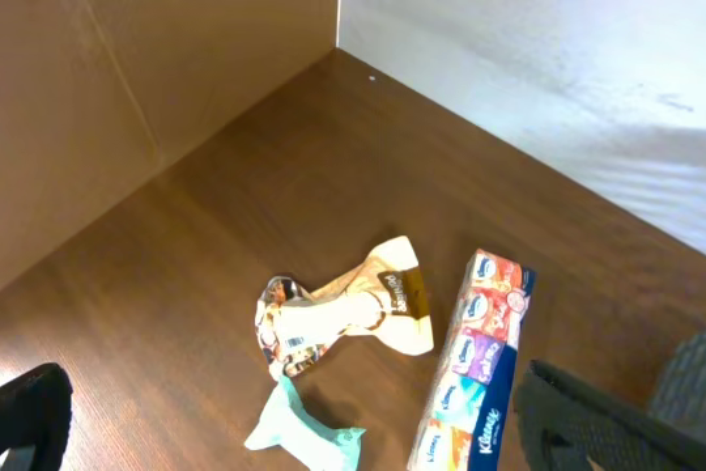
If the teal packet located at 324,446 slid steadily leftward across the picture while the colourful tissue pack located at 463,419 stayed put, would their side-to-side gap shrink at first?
No
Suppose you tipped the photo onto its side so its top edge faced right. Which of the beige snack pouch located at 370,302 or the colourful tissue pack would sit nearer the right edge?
The beige snack pouch
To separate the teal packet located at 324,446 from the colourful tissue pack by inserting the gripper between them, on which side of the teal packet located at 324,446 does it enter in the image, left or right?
Right
